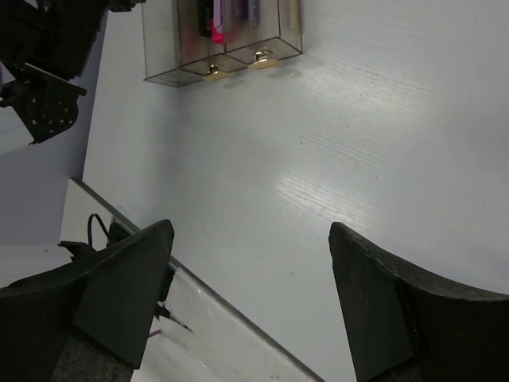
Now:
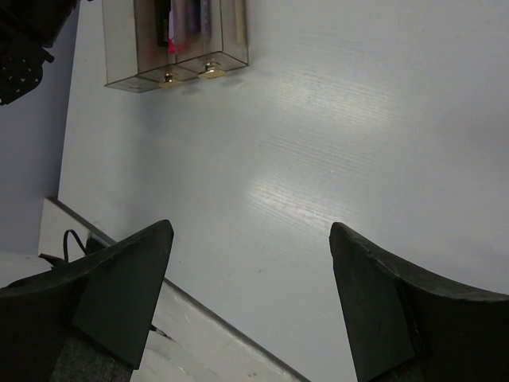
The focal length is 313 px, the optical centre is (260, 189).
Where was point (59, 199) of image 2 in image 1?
[83, 181]
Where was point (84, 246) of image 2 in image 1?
[108, 231]
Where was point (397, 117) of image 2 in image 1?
[461, 124]
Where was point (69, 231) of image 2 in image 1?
[93, 216]
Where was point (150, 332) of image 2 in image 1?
[169, 323]
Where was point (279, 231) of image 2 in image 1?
[315, 235]
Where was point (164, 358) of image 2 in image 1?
[183, 349]
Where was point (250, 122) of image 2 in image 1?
[291, 118]
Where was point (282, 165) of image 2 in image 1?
[324, 166]
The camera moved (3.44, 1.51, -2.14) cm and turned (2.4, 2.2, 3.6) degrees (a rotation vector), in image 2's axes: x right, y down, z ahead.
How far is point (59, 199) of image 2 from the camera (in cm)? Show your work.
In image 1: (83, 181)
Lens distortion: small
Corrected for the turn = (83, 181) rotated by (-2.4, -2.2, -3.6) degrees = (67, 206)
Parallax in x = 67 - 59 = 8 px, too small to triangulate
Depth ~ 73.0 cm
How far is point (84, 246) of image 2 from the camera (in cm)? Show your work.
In image 1: (108, 231)
Lens distortion: small
Corrected for the turn = (108, 231) rotated by (-2.4, -2.2, -3.6) degrees = (95, 256)
Parallax in x = 95 - 84 = 11 px
Pixels from centre = 95 - 260 = -165 px
Depth = (focal length * move right - pixels from centre * move ahead) / parallax = (313 * 3.44 - (-165) * (-2.14)) / 11 = (1076.72 - 353.1) / 11 = 723.62 / 11 = 65.8 cm
